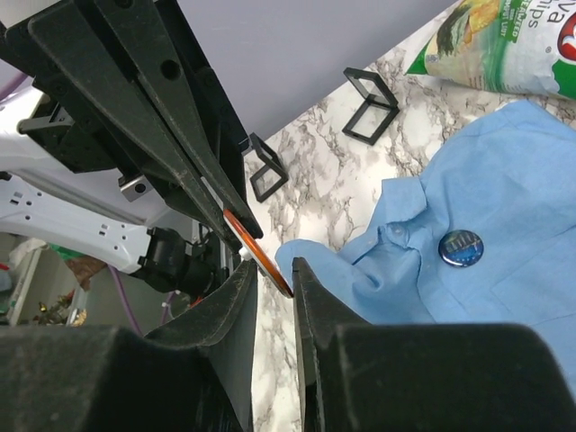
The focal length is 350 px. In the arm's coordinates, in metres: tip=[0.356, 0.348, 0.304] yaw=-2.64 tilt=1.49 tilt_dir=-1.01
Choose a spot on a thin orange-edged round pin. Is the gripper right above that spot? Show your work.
Thin orange-edged round pin: at (266, 265)
Going straight down, the gripper lands at: (275, 264)
Offset right in the picture ≈ 0.006 m (measured in the arm's xy plane; from this camera angle, the point appears left of the landing spot)
Offset up in the picture ≈ -0.008 m
Picture right, in the arm's axes = (cos(yaw), sin(yaw)) = (cos(-2.64), sin(-2.64)) = (-0.877, -0.481)
Picture up, in the arm's axes = (-sin(yaw), cos(yaw)) = (0.481, -0.877)
Move = offset right × picture right + offset up × picture up = 0.006 × (-0.877, -0.481) + (-0.008) × (0.481, -0.877) = (-0.009, 0.004) m
Goal = tip + move = (0.356, 0.348) + (-0.009, 0.004) = (0.347, 0.352) m
Distance to move = √((-0.009)² + 0.004²) = 0.010 m
Lined up (within 0.02 m)? 0.010 < 0.02, so yes
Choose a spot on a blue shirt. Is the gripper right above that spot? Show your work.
Blue shirt: at (499, 182)
Going straight down, the gripper lands at: (275, 264)
Offset right in the picture ≈ 0.099 m
Offset up in the picture ≈ 0.175 m
Picture right, in the arm's axes = (cos(yaw), sin(yaw)) = (cos(-2.64), sin(-2.64)) = (-0.877, -0.481)
Picture up, in the arm's axes = (-sin(yaw), cos(yaw)) = (0.481, -0.877)
Move = offset right × picture right + offset up × picture up = 0.099 × (-0.877, -0.481) + 0.175 × (0.481, -0.877) = (-0.003, -0.201) m
Goal = tip + move = (0.356, 0.348) + (-0.003, -0.201) = (0.353, 0.147) m
Distance to move = √((-0.003)² + (-0.201)²) = 0.201 m
Lined up (within 0.02 m)? 0.201 ≥ 0.02, so no
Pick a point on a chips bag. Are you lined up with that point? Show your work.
Chips bag: at (495, 45)
Going straight down, the gripper lands at: (275, 264)
Offset right in the picture ≈ 0.151 m
Offset up in the picture ≈ 0.331 m
Picture right, in the arm's axes = (cos(yaw), sin(yaw)) = (cos(-2.64), sin(-2.64)) = (-0.877, -0.481)
Picture up, in the arm's axes = (-sin(yaw), cos(yaw)) = (0.481, -0.877)
Move = offset right × picture right + offset up × picture up = 0.151 × (-0.877, -0.481) + 0.331 × (0.481, -0.877) = (0.027, -0.363) m
Goal = tip + move = (0.356, 0.348) + (0.027, -0.363) = (0.383, -0.015) m
Distance to move = √(0.027² + (-0.363)²) = 0.364 m
Lined up (within 0.02 m)? 0.364 ≥ 0.02, so no
